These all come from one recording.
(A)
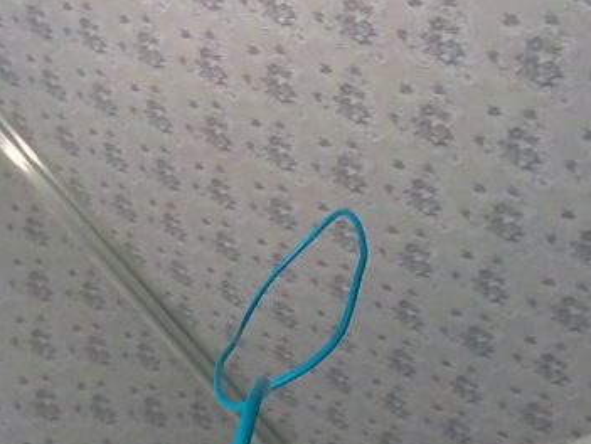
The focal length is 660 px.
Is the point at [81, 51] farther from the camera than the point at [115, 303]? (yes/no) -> no
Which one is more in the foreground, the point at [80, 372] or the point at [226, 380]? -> the point at [80, 372]
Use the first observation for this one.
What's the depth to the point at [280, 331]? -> 96.4 cm
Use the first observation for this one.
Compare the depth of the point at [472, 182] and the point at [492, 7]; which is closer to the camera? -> the point at [492, 7]
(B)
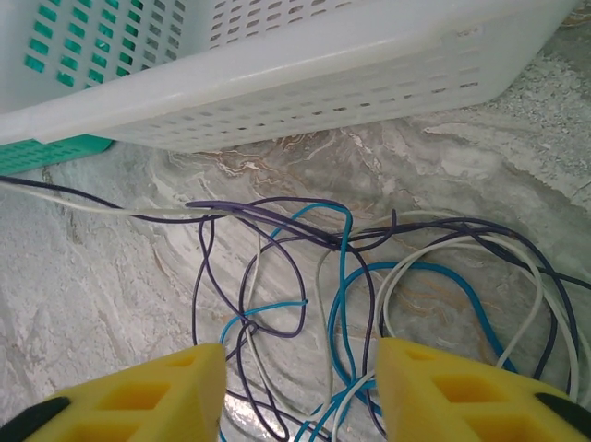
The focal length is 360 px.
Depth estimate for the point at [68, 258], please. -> 27.1 cm
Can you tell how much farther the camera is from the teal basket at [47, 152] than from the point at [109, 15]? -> 5.3 cm
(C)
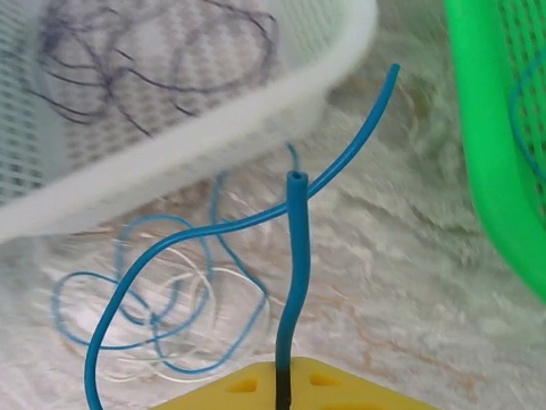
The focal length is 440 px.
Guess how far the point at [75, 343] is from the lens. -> 28.6 cm
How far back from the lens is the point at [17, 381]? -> 28.9 cm
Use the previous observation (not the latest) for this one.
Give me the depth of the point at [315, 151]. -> 20.1 cm
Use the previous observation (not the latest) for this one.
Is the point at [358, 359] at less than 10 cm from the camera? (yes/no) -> no
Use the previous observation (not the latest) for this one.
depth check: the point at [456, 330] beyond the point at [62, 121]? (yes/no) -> yes
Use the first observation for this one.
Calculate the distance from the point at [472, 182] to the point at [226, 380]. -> 56.8 cm
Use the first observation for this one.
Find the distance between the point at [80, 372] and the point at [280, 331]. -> 29.8 cm
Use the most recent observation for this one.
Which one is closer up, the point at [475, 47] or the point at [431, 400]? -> the point at [475, 47]
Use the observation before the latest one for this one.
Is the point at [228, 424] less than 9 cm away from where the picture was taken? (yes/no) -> no
